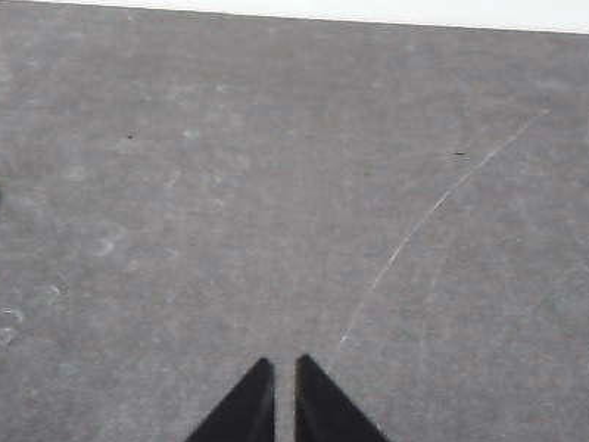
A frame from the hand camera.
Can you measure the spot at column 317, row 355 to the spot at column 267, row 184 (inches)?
5.7 inches.

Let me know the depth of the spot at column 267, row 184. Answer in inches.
16.1 inches.

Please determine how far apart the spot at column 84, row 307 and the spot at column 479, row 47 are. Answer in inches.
19.7 inches.

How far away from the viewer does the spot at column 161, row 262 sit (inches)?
13.2 inches.

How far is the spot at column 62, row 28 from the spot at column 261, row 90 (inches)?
8.7 inches.

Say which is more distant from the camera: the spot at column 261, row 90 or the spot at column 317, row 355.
The spot at column 261, row 90.

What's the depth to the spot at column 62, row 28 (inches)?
24.2 inches.

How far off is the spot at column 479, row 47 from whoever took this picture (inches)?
26.0 inches.

